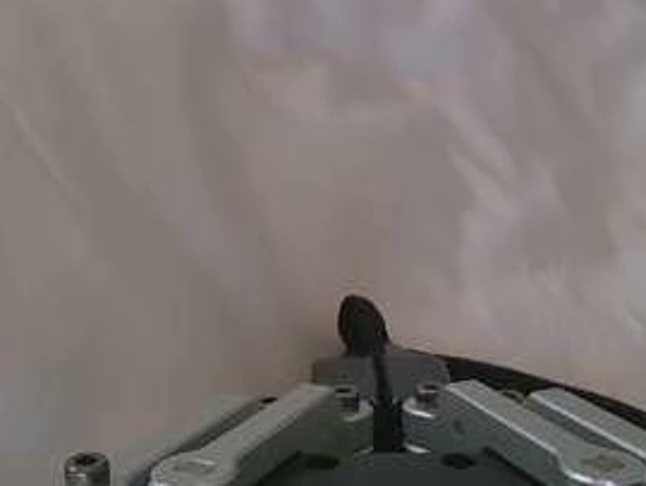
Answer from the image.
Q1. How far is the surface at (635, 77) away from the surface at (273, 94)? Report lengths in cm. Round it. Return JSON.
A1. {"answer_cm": 28}

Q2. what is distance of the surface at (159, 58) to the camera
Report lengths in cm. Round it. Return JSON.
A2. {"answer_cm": 24}

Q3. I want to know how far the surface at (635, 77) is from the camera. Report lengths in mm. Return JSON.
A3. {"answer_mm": 492}

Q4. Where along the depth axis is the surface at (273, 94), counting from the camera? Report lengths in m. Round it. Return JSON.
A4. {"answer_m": 0.28}

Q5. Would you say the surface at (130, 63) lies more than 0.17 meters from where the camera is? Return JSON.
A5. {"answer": true}

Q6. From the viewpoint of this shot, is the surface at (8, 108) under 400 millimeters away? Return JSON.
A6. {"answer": true}

